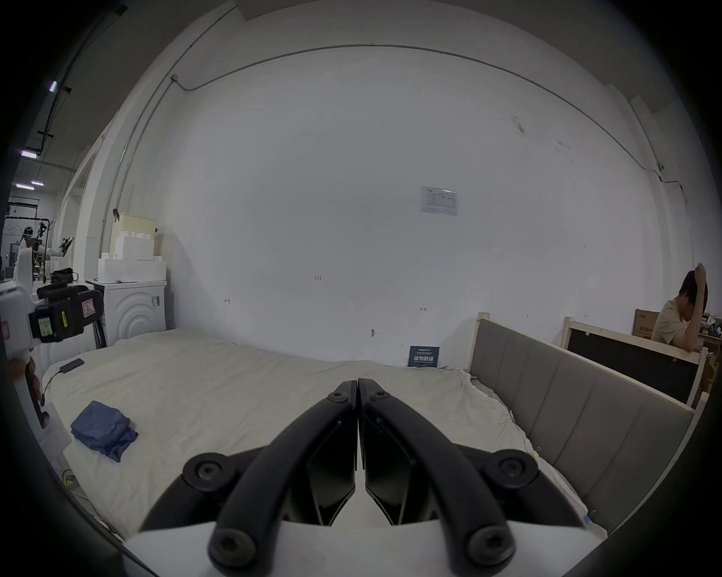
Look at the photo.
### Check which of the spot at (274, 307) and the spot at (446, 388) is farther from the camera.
spot at (274, 307)

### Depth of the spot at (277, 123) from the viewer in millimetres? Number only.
1177

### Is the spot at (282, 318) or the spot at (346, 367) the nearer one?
spot at (346, 367)

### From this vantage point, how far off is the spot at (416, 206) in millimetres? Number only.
1144

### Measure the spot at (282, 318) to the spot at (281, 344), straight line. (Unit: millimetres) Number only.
166

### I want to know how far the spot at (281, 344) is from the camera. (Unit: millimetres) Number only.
1229

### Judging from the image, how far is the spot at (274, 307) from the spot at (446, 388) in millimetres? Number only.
1042

